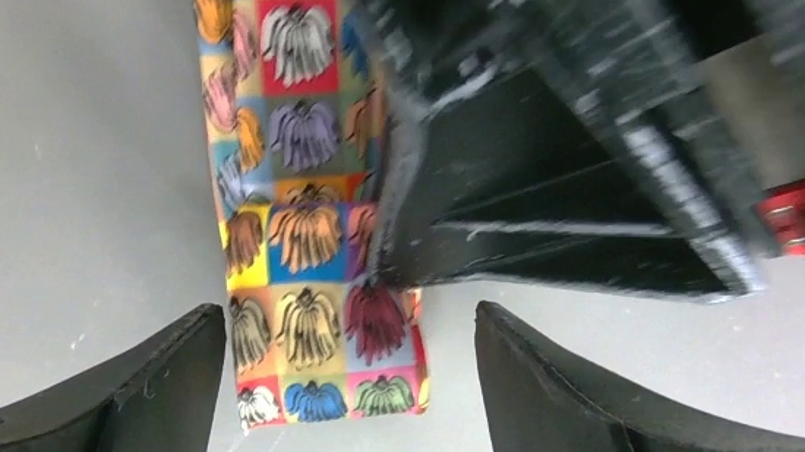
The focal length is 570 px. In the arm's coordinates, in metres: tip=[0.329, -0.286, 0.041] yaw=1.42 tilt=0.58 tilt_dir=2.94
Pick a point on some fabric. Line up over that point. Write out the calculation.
Fabric: pixel (328, 345)
Spot straight below the gripper: (347, 317)
Gap right in the image ≈ -0.004 m
Gap up in the image ≈ -0.004 m
Image right, in the arm's axes = (cos(yaw), sin(yaw)) = (cos(1.42), sin(1.42)) = (0.150, 0.989)
Image up, in the arm's axes = (-sin(yaw), cos(yaw)) = (-0.989, 0.150)
Move = gap right * image right + gap up * image up = -0.004 * (0.150, 0.989) + (-0.004) * (-0.989, 0.150) = (0.003, -0.005) m
Goal = tip + move = (0.329, -0.286) + (0.003, -0.005) = (0.332, -0.291) m
Length of the move = sqrt(0.003^2 + (-0.005)^2) = 0.006 m
Lined up before the move (within 0.02 m)? 0.006 < 0.02, so yes
